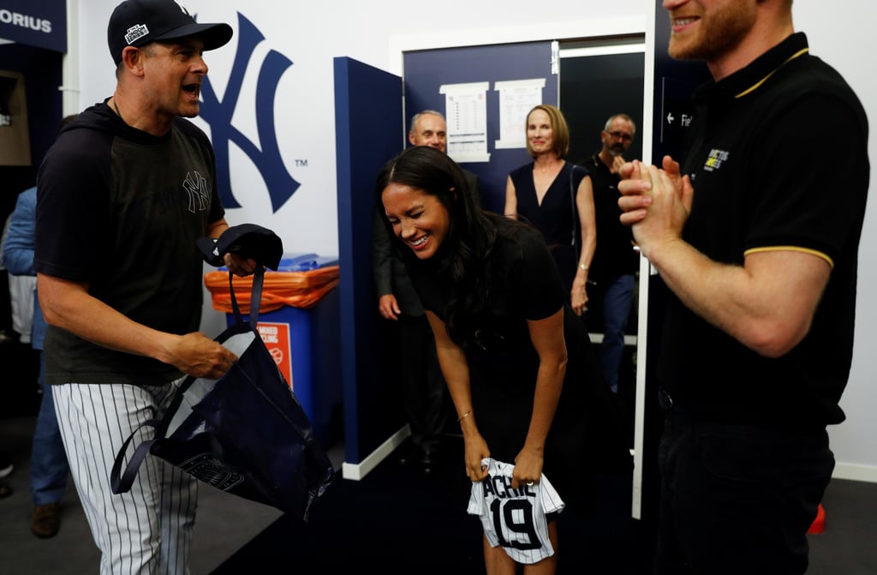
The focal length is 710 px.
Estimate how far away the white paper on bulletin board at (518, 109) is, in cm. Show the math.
Opposite edges: (520, 79), (520, 148)
True span ≈ 36.0 cm
Apparent span = 148 − 79 = 69 px
Depth = focal length × true span ÷ apparent span = 710 × 36.0 ÷ 69 = 370.4 cm
